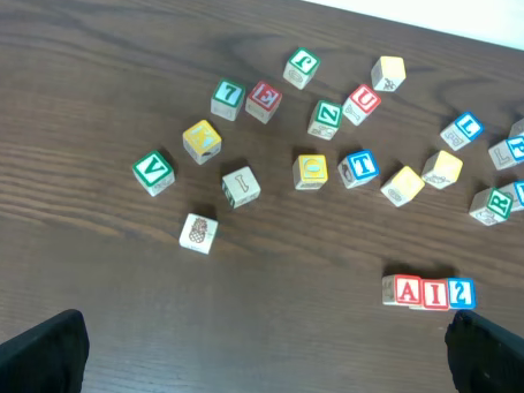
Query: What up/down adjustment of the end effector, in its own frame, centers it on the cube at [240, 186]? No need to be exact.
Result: 8 centimetres down.
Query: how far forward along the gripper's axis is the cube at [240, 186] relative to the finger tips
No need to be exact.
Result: 28 centimetres.
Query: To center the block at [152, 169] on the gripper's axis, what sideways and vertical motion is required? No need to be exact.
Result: 11 centimetres to the left, then 7 centimetres down.
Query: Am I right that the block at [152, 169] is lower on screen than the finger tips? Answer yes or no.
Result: No.
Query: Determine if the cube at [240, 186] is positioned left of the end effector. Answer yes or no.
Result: Yes.
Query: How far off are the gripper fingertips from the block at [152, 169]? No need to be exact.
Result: 31 centimetres.
